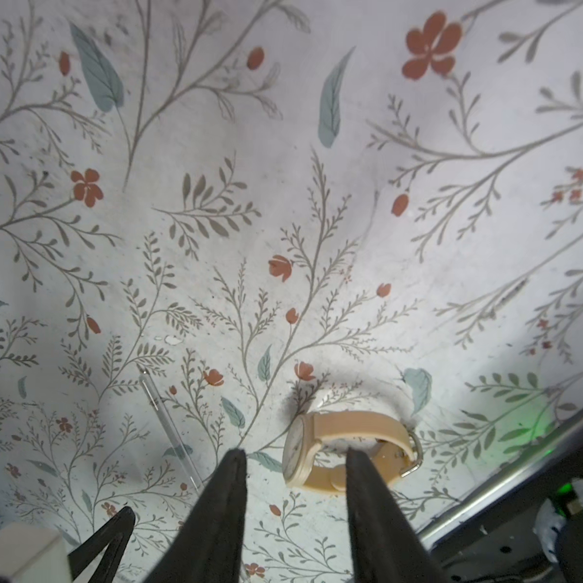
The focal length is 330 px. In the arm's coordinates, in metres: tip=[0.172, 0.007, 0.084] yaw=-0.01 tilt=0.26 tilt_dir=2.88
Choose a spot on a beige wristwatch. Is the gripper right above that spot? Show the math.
Beige wristwatch: pixel (398, 458)
Where the gripper would land: (331, 328)
Error right in the picture ≈ 0.040 m
Error up in the picture ≈ -0.062 m
Picture right, in the arm's axes = (cos(yaw), sin(yaw)) = (cos(-0.01), sin(-0.01)) = (1.000, -0.010)
Picture up, in the arm's axes = (-sin(yaw), cos(yaw)) = (0.010, 1.000)
Move = error right × picture right + error up × picture up = 0.040 × (1.000, -0.010) + (-0.062) × (0.010, 1.000) = (0.039, -0.062) m
Goal = tip + move = (0.172, 0.007) + (0.039, -0.062) = (0.211, -0.055) m
Distance to move = √(0.039² + (-0.062)²) = 0.073 m
Lined up (within 0.02 m)? 0.073 ≥ 0.02, so no
